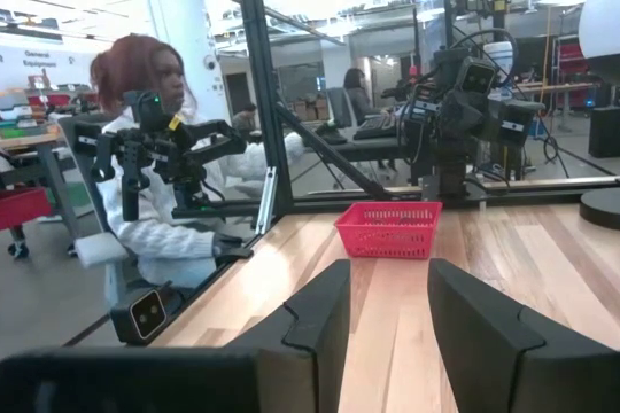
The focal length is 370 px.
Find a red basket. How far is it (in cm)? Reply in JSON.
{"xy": [385, 228], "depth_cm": 53.9}
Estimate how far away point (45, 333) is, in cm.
196.5
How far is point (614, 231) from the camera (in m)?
0.574
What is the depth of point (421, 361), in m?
0.351
